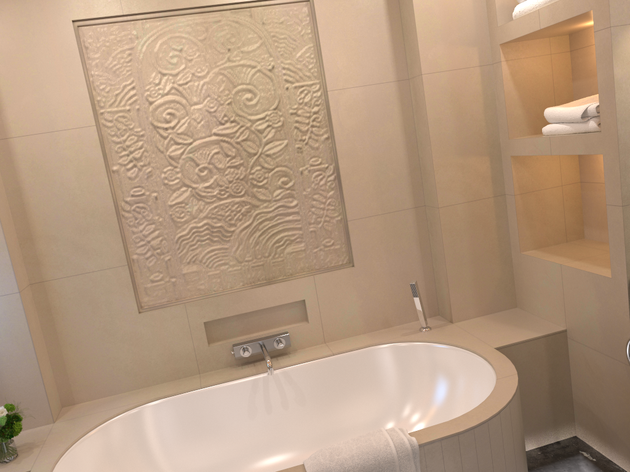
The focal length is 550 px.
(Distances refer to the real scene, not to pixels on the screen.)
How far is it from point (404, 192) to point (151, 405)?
1583mm

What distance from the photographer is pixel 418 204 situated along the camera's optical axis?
2.81 metres

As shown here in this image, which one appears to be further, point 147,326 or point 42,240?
point 147,326

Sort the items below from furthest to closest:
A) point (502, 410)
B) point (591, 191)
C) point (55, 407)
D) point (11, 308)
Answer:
1. point (591, 191)
2. point (55, 407)
3. point (11, 308)
4. point (502, 410)

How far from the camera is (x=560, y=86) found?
2.65m

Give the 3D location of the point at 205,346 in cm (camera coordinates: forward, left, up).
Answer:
(265, 53, -54)

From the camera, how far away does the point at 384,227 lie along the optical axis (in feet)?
9.12

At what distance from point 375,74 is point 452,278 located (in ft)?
3.55

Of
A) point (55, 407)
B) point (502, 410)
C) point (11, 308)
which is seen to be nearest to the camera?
point (502, 410)

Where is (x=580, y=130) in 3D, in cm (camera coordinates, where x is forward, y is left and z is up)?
(220, -107, 43)

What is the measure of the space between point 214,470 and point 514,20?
240cm

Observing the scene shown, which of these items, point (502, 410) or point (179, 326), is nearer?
point (502, 410)

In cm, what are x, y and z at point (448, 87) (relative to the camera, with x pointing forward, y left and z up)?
(260, -64, 71)

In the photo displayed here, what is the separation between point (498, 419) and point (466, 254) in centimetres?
101

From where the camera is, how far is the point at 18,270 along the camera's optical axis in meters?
2.33

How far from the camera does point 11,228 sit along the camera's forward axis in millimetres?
2338

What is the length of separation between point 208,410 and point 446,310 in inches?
50.3

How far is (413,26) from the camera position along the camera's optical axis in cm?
255

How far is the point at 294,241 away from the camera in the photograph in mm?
2713

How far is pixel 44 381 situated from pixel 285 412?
107cm

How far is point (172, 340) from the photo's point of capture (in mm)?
2608

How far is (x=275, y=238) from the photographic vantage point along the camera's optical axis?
8.82 feet

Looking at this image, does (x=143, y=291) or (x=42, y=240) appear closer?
(x=42, y=240)
